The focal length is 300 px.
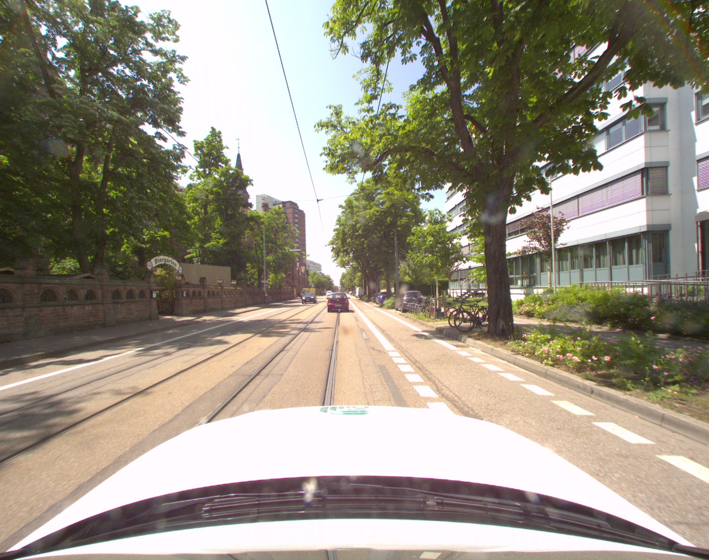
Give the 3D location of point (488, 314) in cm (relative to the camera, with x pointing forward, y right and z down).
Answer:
(932, 398, 103)

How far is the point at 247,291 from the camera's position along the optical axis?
117 ft

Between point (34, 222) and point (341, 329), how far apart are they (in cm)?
1587

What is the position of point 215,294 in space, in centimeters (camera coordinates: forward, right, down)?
(2678, -1256, 132)

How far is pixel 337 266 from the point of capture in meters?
60.5

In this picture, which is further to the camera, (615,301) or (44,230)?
(44,230)

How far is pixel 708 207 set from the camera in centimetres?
1470

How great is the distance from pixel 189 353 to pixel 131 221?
1101 cm

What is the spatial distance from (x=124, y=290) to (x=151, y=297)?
2.09 m

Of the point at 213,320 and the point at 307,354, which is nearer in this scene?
the point at 307,354

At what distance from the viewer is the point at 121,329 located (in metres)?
13.8

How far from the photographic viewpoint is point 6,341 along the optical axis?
9.53m

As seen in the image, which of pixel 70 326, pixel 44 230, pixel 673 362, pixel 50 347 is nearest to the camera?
pixel 673 362

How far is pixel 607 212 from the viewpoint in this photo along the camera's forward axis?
702 inches

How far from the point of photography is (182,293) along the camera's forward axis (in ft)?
68.1

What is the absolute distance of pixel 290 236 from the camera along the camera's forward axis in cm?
5162

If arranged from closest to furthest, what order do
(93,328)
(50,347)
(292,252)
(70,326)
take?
(50,347), (70,326), (93,328), (292,252)

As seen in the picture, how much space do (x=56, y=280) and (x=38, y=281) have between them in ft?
2.73

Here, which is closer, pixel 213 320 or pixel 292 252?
pixel 213 320

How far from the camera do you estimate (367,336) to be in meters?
10.3

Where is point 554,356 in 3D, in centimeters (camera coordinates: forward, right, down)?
(579, 369, 140)

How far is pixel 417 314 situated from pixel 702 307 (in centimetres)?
1002

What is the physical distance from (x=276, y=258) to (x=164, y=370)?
43764 mm
